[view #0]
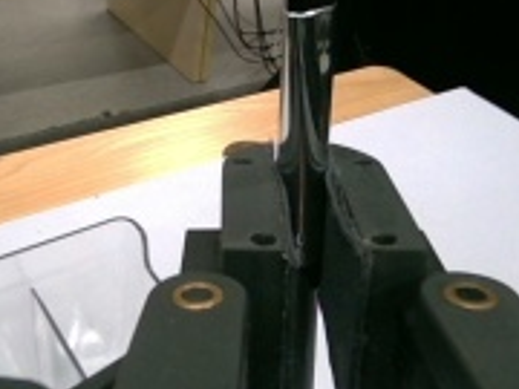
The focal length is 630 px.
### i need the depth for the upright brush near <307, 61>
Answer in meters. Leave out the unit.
0.088

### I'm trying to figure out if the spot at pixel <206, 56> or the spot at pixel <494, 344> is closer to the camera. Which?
spot at pixel <494, 344>

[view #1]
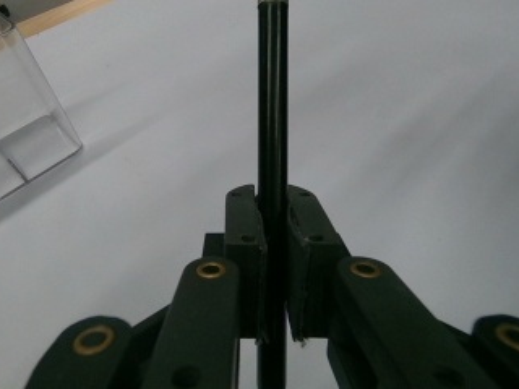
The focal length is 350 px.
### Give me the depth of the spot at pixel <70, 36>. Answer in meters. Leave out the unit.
0.329

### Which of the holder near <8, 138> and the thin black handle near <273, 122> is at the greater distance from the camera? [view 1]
holder

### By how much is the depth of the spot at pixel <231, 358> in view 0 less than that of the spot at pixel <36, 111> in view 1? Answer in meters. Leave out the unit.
0.131

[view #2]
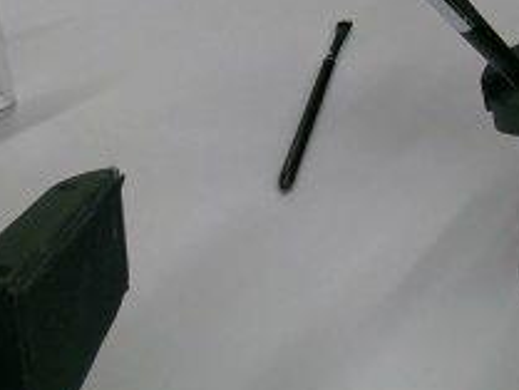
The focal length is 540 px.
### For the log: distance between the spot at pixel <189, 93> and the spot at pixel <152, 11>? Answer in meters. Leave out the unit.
0.076

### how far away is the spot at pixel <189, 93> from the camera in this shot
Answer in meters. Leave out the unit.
0.279

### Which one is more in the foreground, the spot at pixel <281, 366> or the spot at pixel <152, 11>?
spot at pixel <281, 366>

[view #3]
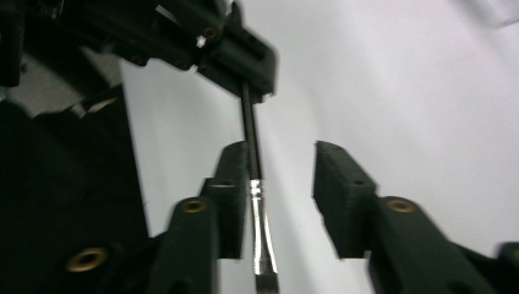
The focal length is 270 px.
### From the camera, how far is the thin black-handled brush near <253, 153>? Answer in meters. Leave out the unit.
0.109

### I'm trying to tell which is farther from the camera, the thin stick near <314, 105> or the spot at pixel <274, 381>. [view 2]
thin stick near <314, 105>

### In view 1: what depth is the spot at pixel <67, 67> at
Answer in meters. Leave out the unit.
0.296

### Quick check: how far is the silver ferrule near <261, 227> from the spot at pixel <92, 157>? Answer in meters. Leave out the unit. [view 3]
0.250

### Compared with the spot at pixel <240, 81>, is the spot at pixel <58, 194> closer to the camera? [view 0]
yes

